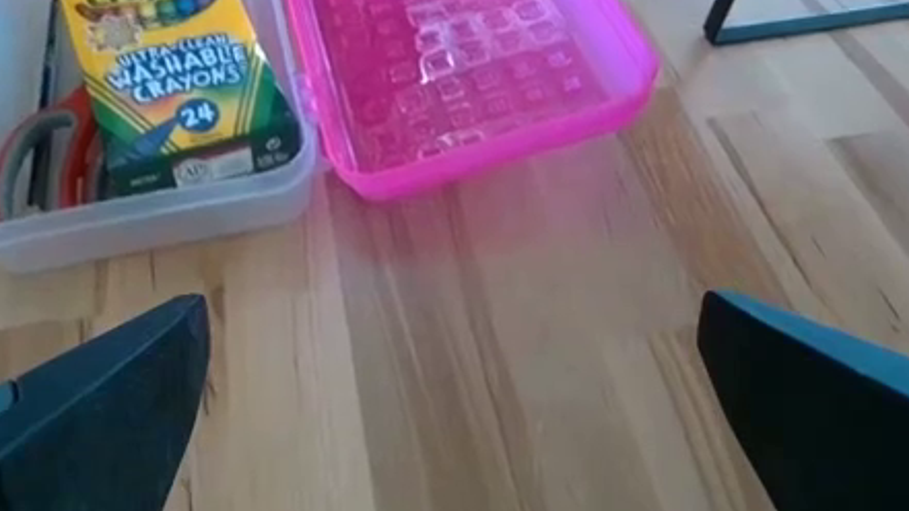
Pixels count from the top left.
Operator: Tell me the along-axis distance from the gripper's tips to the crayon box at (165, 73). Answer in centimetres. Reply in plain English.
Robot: About 16.6 centimetres.
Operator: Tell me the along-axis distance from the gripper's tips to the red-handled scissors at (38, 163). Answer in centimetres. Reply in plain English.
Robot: About 16.7 centimetres.
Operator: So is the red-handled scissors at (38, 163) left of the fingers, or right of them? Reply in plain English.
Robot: Going by the photo, left.
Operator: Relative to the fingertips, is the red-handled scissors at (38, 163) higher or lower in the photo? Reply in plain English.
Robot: In the photo, the red-handled scissors at (38, 163) appears higher than the fingertips.
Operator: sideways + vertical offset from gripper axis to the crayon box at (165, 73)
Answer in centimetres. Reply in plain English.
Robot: Slide 10.1 centimetres to the left and 1.3 centimetres up.
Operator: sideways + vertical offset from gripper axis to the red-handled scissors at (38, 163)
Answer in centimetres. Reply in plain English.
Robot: The alignment correction needed for the red-handled scissors at (38, 163) in the gripper's own frame is 15.9 centimetres to the left and 2.4 centimetres down.
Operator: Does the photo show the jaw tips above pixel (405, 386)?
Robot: Yes.
